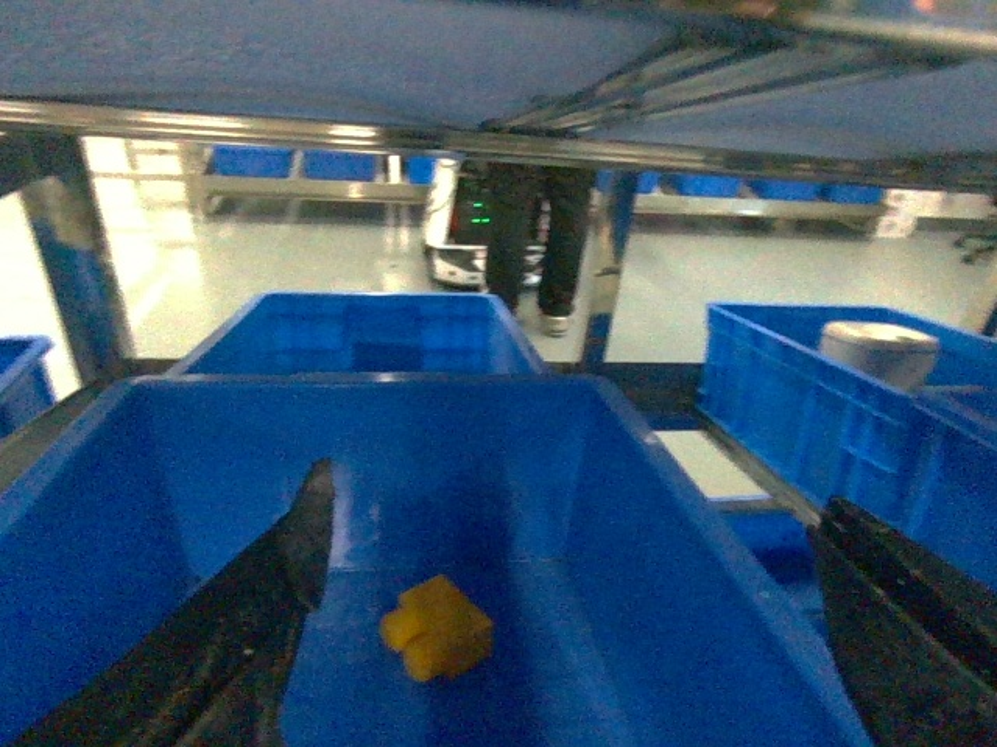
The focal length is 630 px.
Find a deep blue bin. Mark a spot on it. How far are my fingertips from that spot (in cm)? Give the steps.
Where the fingertips would meet: at (566, 529), depth ≈ 10.0 cm
Deep blue bin: at (285, 333), depth ≈ 86.7 cm
Forward = object depth − fingertip depth = 86.7 − 10.0 = 76.7 cm
Right of the fingertips ≈ -32.2 cm
Down from the fingertips ≈ -9.8 cm
Distance = √(forward² + right² + down²) = √(76.7² + (-32.2)² + (-9.8)²) = 83.8 cm
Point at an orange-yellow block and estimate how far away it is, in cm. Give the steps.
Location: (441, 634)
Edges: (406, 590), (466, 669)
Size in the image = √((466 − 406)² + (669 − 590)²) = 99 px
Physical size ≈ 7.0 cm
Distance from the camera = focal length × physical size ÷ size in the image = 630 × 7.0 ÷ 99 = 44.5 cm
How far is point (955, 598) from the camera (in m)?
0.072
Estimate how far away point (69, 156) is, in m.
0.712
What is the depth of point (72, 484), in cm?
34.4
